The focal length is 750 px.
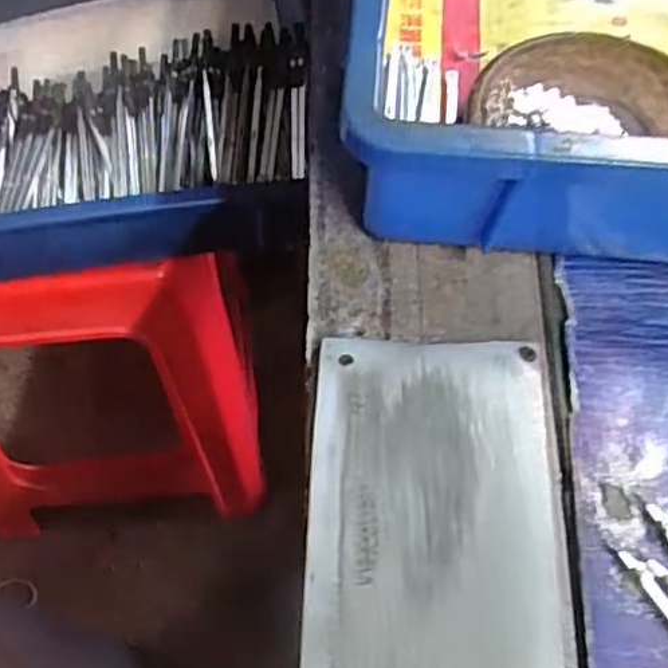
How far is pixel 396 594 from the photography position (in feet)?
0.898

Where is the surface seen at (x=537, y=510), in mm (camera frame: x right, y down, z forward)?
(77, 71, 296)

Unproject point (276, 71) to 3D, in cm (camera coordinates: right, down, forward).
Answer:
(-4.4, -17.4, 54.2)

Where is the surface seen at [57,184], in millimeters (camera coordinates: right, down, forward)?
(-196, -101, 520)

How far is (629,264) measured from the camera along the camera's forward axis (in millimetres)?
365

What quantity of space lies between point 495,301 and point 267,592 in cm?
64.7

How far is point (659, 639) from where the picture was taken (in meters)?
0.283

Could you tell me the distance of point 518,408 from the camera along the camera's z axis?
32.1 cm

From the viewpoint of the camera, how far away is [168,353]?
61.8 cm

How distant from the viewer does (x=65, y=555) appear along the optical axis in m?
0.908

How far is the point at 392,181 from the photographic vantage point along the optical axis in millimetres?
312

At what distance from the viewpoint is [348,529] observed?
28.4 centimetres

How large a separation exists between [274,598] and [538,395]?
0.653 m

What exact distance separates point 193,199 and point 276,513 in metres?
0.519

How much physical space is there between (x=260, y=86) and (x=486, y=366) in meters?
0.297

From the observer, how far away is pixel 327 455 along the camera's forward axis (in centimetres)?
30.0

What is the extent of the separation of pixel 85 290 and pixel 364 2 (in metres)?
0.310
